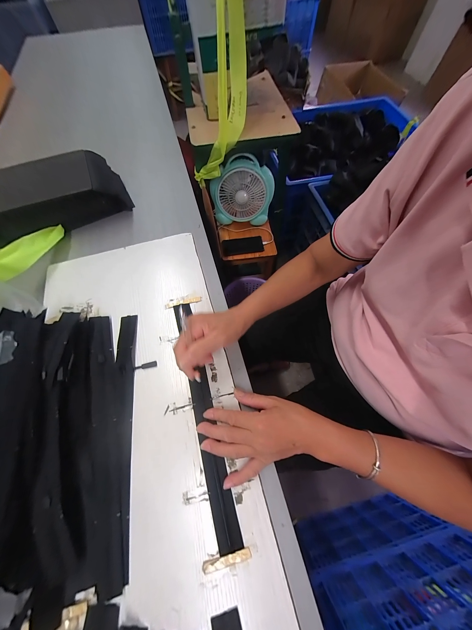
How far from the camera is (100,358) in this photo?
0.34m

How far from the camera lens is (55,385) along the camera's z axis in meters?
0.31

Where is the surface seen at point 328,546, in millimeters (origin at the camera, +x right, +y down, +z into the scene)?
(292, 728, 655)

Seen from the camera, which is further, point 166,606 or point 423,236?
point 166,606

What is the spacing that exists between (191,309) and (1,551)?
14.44 inches

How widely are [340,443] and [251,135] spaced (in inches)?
30.78

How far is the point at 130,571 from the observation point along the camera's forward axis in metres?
0.25

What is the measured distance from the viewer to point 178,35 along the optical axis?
1.878 ft

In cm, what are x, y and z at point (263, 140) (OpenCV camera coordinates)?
(8.3, -52.7, 62.9)

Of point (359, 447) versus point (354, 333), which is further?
point (354, 333)

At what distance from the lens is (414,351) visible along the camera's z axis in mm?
254

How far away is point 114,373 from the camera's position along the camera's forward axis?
343 millimetres

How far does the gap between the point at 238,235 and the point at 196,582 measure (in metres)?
0.90

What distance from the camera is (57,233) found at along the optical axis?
460mm

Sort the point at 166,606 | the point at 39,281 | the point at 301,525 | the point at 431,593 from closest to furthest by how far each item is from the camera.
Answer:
the point at 166,606, the point at 39,281, the point at 431,593, the point at 301,525

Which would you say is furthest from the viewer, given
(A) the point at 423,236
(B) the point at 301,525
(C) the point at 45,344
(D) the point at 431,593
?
(B) the point at 301,525

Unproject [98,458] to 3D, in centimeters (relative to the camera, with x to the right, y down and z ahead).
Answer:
(-19.4, 20.2, 29.4)

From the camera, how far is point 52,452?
27.3cm

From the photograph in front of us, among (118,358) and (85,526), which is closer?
(85,526)

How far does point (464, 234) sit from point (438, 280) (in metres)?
0.04

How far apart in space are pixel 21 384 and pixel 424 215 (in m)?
0.53

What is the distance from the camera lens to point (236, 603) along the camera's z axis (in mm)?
239

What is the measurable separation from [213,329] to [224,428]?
14.1cm
